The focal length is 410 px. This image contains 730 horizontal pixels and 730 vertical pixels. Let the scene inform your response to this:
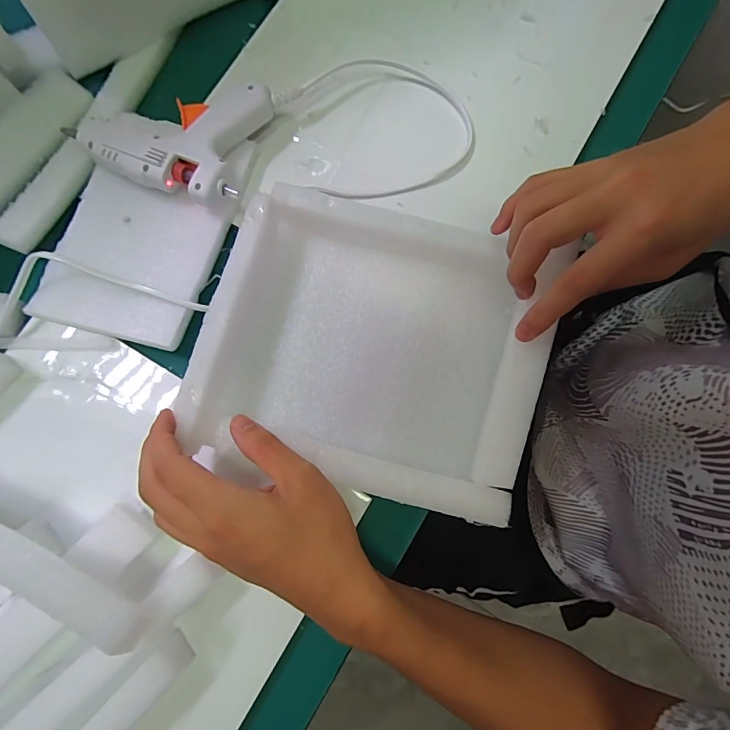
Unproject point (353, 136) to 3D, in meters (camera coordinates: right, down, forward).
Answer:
(-0.010, -0.194, 0.360)

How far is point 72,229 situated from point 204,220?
0.346ft

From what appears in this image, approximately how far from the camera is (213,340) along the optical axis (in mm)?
263

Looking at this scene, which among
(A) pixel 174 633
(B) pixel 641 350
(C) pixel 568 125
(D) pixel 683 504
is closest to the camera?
(D) pixel 683 504

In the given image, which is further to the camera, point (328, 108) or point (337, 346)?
point (328, 108)

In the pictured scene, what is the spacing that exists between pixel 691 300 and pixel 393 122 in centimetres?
28.7

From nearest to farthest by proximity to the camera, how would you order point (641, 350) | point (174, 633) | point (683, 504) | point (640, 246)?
point (640, 246) < point (683, 504) < point (174, 633) < point (641, 350)

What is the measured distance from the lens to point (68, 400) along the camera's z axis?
12.51 inches

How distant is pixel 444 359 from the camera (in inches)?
11.51

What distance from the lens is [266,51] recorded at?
0.378 meters

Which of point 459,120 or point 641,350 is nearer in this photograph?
point 641,350

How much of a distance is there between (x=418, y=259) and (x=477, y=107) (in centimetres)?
16.0

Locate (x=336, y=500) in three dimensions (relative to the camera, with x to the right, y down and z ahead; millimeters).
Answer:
(-15, 75, 226)

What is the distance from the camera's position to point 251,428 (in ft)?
0.822

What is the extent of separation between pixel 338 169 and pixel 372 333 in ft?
0.493

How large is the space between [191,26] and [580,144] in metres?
0.362

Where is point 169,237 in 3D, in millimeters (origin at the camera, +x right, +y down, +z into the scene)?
(-151, -98, 326)

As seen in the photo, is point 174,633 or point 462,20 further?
point 462,20

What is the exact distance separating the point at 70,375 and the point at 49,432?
0.147 ft

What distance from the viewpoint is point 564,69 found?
36.5cm

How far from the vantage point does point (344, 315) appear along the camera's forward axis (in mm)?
302

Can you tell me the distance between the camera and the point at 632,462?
0.982 feet

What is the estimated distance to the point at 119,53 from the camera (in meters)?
0.378
